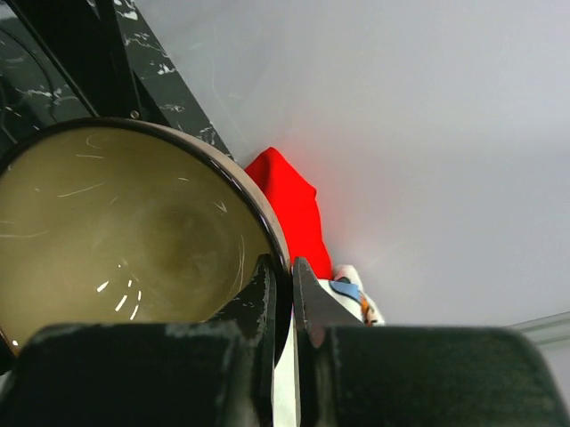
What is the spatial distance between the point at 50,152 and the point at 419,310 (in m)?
0.53

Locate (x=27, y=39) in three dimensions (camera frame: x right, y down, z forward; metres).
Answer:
(-0.189, -0.128, 0.249)

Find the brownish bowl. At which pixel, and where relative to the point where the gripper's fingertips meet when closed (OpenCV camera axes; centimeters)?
[116,231], offset (-8.2, -1.2, 1.9)

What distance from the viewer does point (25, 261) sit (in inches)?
5.90

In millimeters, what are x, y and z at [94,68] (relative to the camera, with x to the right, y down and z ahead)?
(-127, -98, 226)

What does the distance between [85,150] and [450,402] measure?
0.15 m

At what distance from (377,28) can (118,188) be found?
1.077ft

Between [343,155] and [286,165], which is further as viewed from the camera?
[343,155]

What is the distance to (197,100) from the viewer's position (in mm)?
440

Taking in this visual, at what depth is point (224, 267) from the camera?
17.2cm

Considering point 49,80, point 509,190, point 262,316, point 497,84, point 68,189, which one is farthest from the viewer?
point 509,190

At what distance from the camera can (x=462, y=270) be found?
48.8 centimetres

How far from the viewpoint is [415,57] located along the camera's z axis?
0.37 metres

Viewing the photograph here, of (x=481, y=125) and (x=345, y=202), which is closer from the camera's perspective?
(x=481, y=125)

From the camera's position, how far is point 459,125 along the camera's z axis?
39.7cm

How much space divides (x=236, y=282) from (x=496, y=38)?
36.7 centimetres

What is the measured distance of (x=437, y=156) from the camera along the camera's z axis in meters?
0.42

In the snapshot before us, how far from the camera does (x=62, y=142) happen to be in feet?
0.42
